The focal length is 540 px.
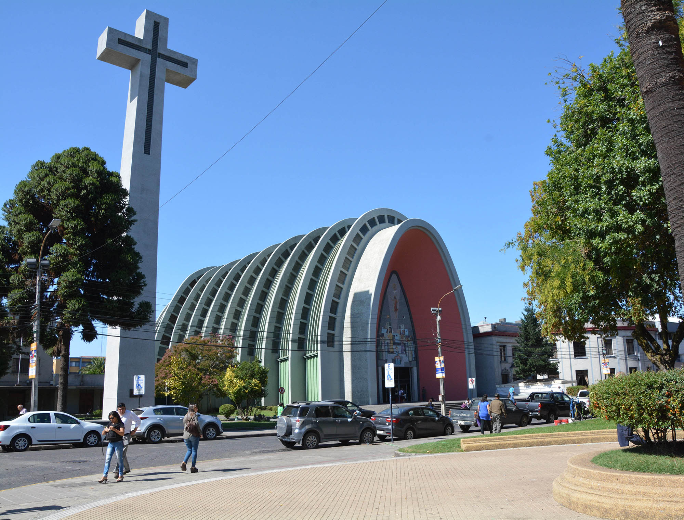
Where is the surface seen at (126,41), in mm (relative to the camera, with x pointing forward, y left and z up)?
(38281, 15193, 15350)

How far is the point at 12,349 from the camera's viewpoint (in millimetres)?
37969

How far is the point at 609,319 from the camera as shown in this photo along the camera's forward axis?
65.9 feet

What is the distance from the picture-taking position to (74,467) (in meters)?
14.8

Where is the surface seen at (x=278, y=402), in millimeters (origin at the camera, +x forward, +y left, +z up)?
(48406, 5622, -12645)

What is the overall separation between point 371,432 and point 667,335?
11.2 metres

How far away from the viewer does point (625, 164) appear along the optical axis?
47.4 feet

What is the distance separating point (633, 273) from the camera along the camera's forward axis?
56.6 ft

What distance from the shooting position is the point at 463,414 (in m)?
26.7

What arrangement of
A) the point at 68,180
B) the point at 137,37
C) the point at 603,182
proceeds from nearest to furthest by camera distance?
the point at 603,182, the point at 68,180, the point at 137,37

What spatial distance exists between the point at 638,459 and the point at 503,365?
58737 millimetres

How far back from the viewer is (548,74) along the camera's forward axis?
17828 mm

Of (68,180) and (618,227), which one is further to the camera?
(68,180)

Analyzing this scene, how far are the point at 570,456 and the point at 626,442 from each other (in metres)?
4.08

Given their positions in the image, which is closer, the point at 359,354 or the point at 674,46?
the point at 674,46

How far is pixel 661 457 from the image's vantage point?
24.3 ft

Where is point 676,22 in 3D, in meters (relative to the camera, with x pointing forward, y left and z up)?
(7.75, -4.78, 3.39)

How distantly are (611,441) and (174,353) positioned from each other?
33581 millimetres

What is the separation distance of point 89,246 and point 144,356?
9.35 meters

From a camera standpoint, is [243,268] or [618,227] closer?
[618,227]

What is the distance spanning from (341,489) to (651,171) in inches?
441

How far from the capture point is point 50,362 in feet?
164

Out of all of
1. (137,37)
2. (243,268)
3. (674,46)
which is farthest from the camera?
(243,268)
